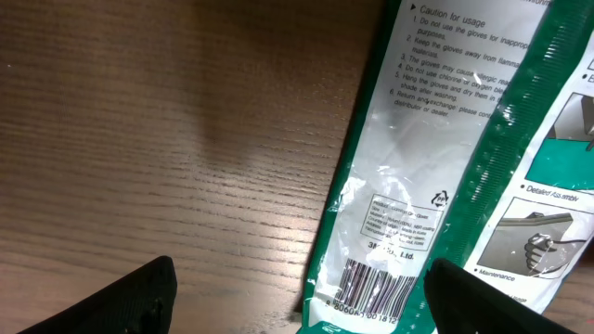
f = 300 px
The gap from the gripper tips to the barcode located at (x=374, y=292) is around 75mm.
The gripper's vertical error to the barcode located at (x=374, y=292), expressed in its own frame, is 51mm down.
